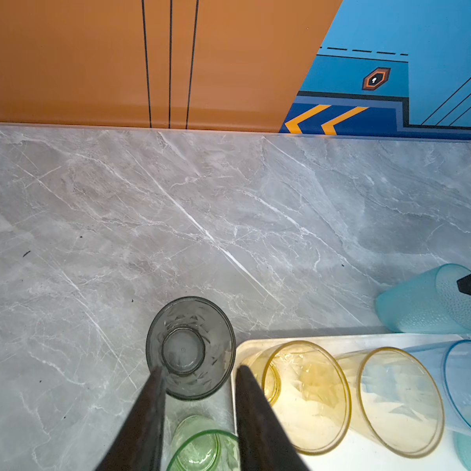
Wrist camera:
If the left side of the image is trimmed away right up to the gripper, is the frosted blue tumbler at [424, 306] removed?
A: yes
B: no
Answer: B
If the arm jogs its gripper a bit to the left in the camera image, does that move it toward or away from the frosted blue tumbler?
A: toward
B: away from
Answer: B
